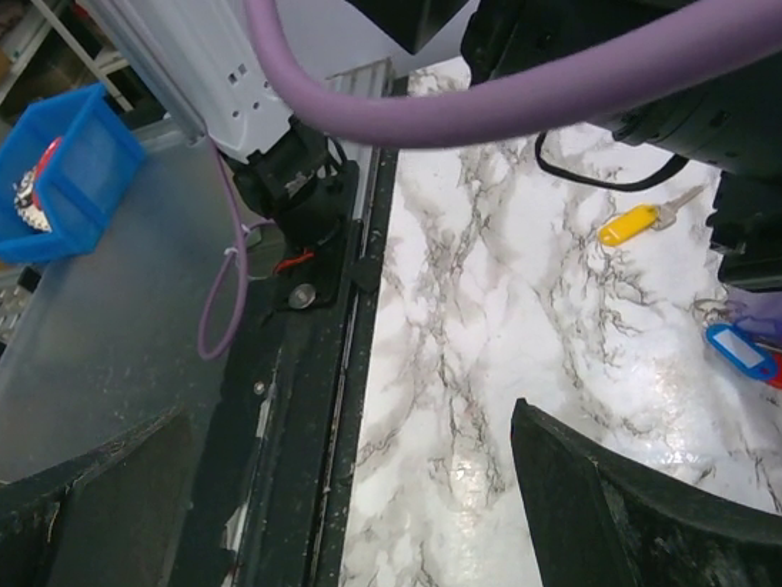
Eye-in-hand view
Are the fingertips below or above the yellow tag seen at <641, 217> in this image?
below
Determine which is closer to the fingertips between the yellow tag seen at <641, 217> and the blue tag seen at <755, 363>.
the blue tag
